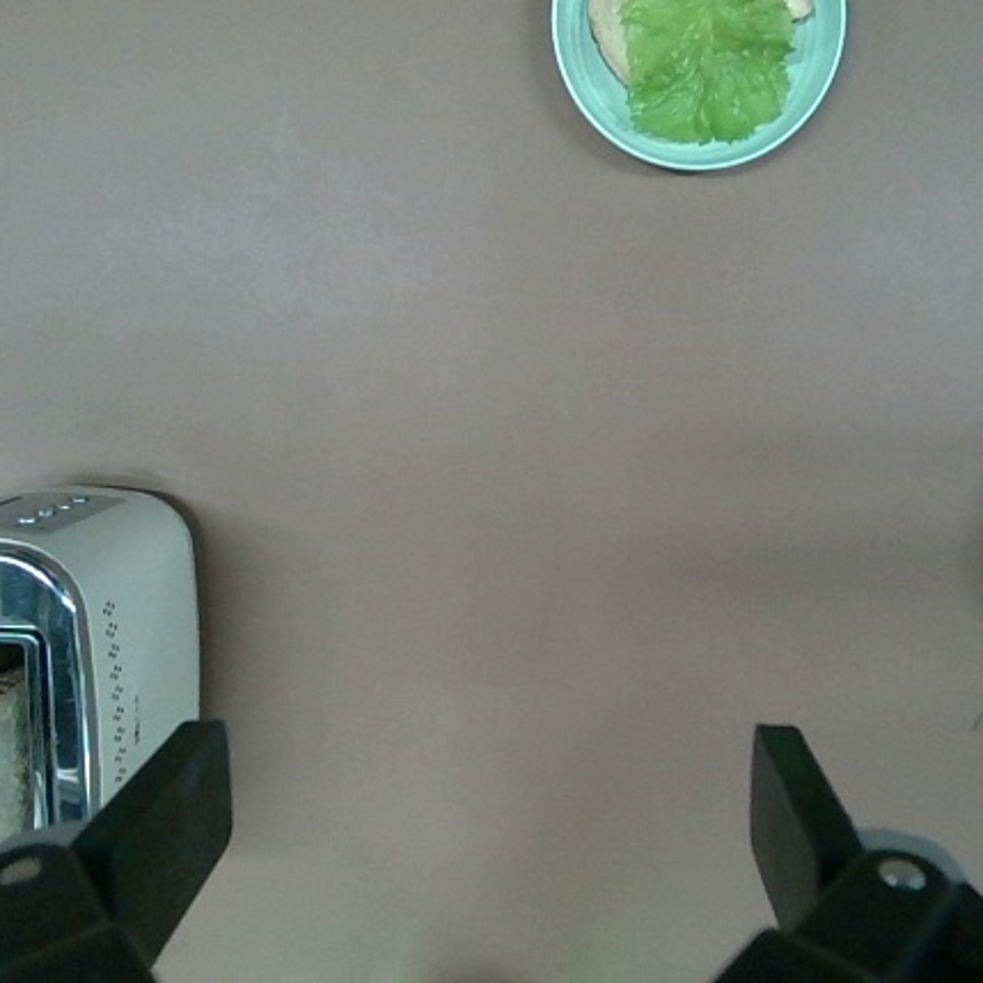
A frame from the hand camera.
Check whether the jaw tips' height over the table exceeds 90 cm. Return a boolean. False.
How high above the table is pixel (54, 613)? Around 17.2 cm.
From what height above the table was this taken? Around 64.9 cm.
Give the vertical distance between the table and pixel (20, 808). Around 15.8 cm.
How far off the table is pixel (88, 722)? Around 16.8 cm.
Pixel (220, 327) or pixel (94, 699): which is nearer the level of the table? Pixel (220, 327).
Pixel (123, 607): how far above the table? Around 12.2 cm.
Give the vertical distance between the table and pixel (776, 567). Around 0.0 cm.
